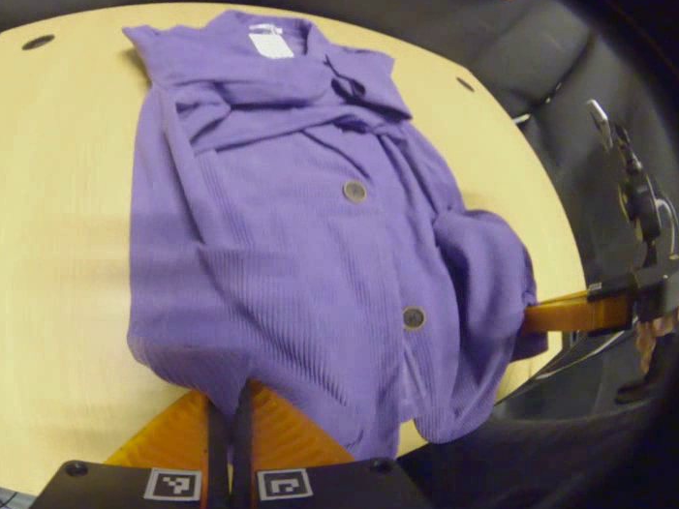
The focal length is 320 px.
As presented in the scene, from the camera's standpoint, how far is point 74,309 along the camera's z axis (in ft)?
0.51

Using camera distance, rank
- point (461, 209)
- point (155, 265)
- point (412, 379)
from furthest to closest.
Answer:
point (461, 209) → point (412, 379) → point (155, 265)

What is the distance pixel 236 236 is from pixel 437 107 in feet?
1.50

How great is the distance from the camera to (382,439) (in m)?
0.23

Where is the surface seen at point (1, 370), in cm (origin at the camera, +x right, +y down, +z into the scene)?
(-23.5, 10.3, 10.7)

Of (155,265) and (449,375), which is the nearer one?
(155,265)

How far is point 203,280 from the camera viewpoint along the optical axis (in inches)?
7.89

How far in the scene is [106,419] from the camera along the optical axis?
14.2 cm

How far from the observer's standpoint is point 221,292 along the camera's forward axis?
0.20 m

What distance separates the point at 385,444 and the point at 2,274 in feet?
1.21

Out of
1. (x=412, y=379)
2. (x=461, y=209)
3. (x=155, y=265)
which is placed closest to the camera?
(x=155, y=265)

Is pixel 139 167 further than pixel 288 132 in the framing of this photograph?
No

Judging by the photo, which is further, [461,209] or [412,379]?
[461,209]

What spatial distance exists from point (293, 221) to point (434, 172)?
20.8 centimetres

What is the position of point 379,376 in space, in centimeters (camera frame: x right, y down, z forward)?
(3.9, 11.0, 23.6)

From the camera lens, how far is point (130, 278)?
0.599 ft

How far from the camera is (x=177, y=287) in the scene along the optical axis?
0.632 feet

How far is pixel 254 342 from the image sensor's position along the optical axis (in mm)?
194

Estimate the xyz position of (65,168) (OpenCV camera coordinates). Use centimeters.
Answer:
(-22.7, -9.1, 18.0)

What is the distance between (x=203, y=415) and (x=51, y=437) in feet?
0.52

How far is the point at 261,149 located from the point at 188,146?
0.07 metres

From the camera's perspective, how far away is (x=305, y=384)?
0.647 feet

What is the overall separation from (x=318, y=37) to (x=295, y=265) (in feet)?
1.37
